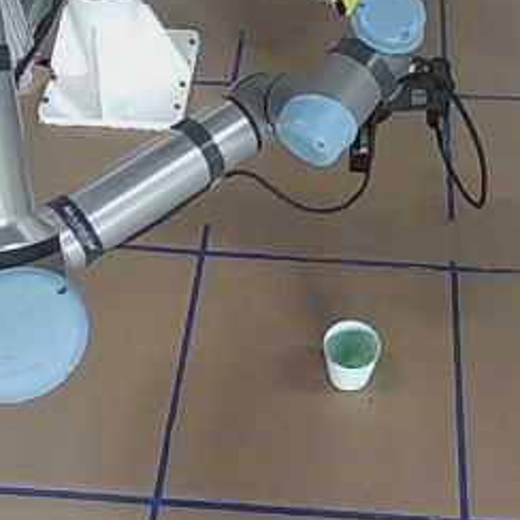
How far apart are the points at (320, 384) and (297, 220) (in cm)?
30.5
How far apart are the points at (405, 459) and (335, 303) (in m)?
0.27
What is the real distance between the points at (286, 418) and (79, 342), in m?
0.48
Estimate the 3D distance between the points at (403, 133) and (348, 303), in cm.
38.4
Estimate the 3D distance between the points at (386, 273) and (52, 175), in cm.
59.9
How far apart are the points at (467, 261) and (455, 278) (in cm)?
4.3
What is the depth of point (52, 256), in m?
0.64
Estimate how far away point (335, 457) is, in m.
1.06
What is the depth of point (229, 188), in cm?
133.7
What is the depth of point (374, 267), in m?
1.24
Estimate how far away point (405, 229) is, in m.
1.29
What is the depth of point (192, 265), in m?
1.24
